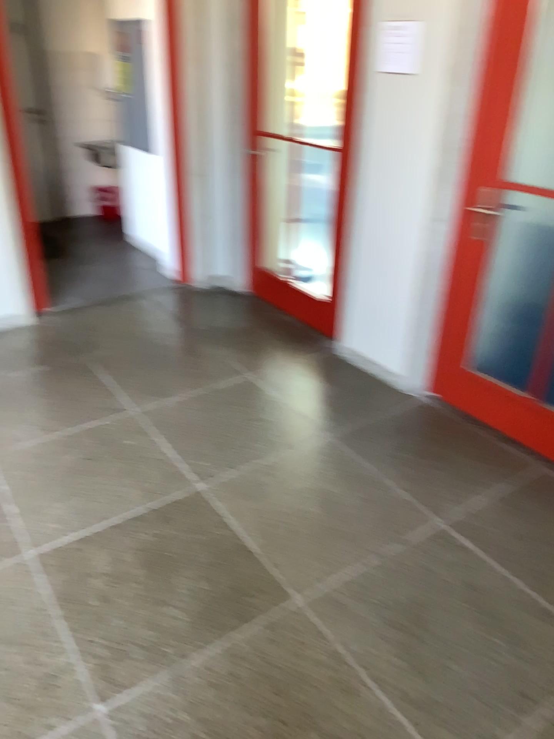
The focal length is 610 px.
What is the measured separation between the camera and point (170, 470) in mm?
2588

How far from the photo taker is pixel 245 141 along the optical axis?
4160 mm

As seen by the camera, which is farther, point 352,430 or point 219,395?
point 219,395

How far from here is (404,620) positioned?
1.93m

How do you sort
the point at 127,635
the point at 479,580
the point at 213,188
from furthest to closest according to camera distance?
1. the point at 213,188
2. the point at 479,580
3. the point at 127,635

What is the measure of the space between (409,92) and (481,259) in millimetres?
808

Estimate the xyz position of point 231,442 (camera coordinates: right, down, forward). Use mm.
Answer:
(-205, 364, 2787)

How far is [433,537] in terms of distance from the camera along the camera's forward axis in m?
2.26

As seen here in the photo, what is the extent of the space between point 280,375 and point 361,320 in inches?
22.1

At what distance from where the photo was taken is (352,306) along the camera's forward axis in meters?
3.50

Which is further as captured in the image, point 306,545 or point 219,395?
point 219,395

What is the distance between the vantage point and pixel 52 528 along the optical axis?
7.40 feet

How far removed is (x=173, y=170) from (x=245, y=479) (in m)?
2.54

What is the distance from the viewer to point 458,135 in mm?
2646

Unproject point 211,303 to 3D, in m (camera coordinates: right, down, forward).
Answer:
(-0.45, -0.41, 4.28)

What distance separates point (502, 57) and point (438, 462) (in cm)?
169

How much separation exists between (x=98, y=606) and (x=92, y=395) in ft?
4.45

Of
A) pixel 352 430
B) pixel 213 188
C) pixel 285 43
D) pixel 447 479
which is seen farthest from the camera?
pixel 213 188

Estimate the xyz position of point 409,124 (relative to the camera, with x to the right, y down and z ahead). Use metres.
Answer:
(0.60, -1.06, 2.75)

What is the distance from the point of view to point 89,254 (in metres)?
4.91

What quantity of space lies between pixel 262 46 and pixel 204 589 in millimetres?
3234

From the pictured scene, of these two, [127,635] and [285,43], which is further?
[285,43]

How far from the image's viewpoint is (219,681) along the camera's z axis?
5.69ft
